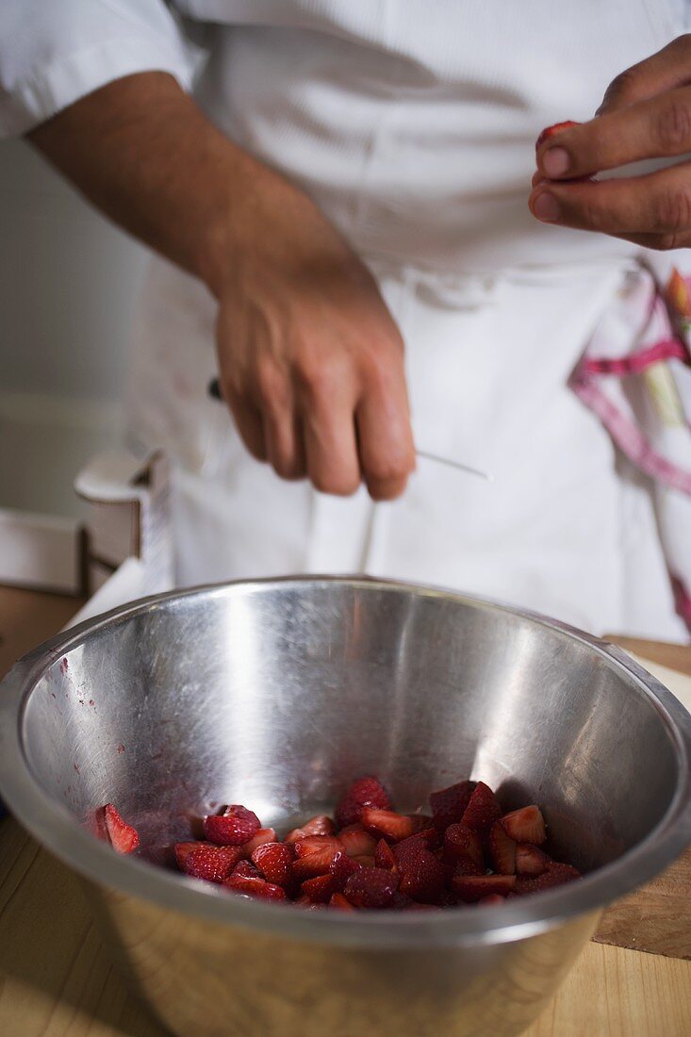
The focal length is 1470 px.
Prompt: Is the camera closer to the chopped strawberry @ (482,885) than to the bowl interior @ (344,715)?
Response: yes

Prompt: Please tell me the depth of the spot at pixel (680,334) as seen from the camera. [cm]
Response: 88 centimetres

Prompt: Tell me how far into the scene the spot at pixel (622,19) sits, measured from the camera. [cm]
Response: 76 centimetres

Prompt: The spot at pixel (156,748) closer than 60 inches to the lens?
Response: yes

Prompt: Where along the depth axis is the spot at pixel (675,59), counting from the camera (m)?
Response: 0.65 metres

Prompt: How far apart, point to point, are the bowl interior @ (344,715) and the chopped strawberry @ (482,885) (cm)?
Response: 14 centimetres

